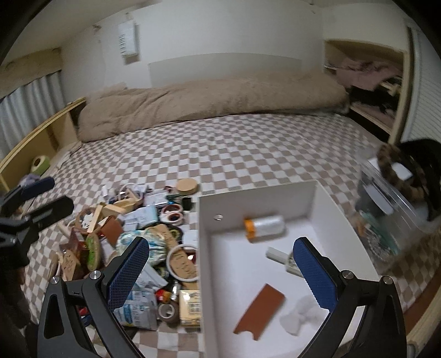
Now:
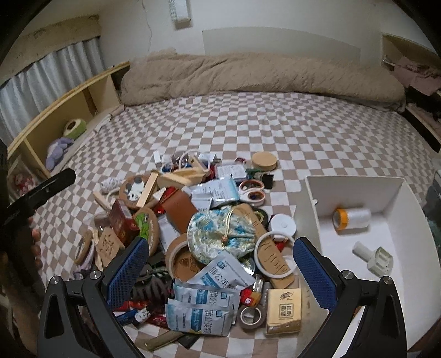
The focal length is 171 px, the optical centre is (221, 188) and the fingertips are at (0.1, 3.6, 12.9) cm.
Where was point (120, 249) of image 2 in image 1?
[76, 265]
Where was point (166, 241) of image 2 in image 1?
[107, 256]
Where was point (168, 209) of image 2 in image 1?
[105, 233]
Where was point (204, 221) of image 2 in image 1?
[126, 238]
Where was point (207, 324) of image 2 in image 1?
[136, 317]
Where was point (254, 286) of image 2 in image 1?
[168, 287]
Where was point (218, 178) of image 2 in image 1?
[145, 205]
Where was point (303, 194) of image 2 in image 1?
[197, 211]
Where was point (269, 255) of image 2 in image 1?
[180, 263]
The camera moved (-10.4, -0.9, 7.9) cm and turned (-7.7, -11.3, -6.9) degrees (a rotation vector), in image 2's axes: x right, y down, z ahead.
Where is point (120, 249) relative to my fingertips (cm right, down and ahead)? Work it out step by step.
Same point in image 1: (76, 265)
Lens distortion: too large to triangulate
Depth ≈ 23.5 cm
Right of the camera ≈ -17.0 cm
Down from the camera ≈ 10.2 cm
From the fingertips = (right, down, depth) - fingertips = (-17.0, 10.2, 23.5) - (0.1, 3.6, 12.9) = (-17.1, 6.6, 10.6) cm
Between the fingers? no
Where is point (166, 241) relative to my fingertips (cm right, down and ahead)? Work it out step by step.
Same point in image 1: (107, 256)
Lens distortion: too large to triangulate
Depth ≈ 26.0 cm
Right of the camera ≈ -9.1 cm
Down from the camera ≈ 8.7 cm
From the fingertips = (right, down, depth) - fingertips = (-9.1, 8.7, 26.0) - (0.1, 3.6, 12.9) = (-9.2, 5.1, 13.1) cm
Between the fingers? no
